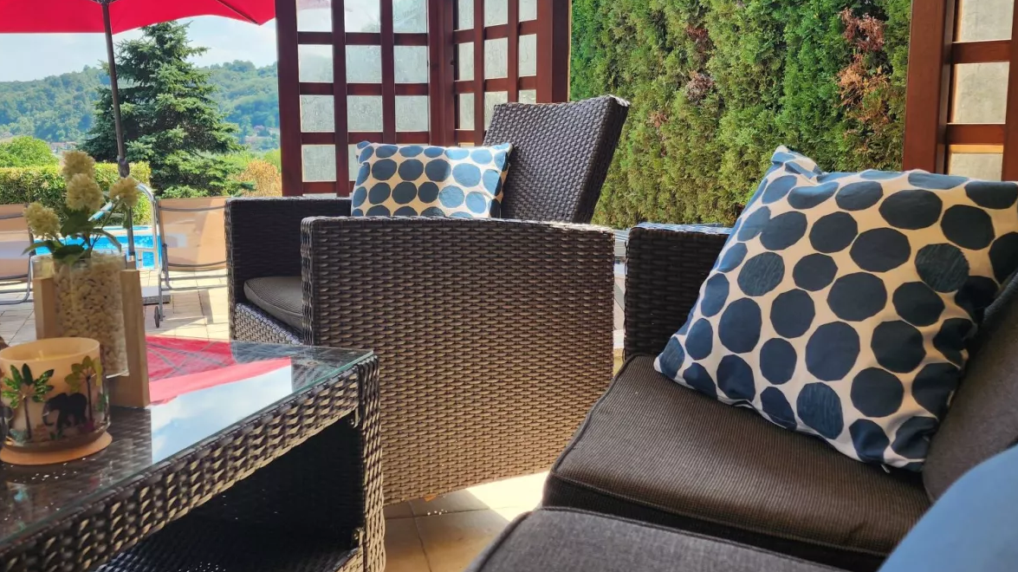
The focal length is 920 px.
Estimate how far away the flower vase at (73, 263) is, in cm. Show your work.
Endpoints: (67, 152), (110, 377)
Actual size ≈ 27.8 cm
Apparent size = √((110 − 67)² + (377 − 152)²) = 229 px
Depth = focal length × actual size / apparent size = 920 × 27.8 / 229 = 111.7 cm
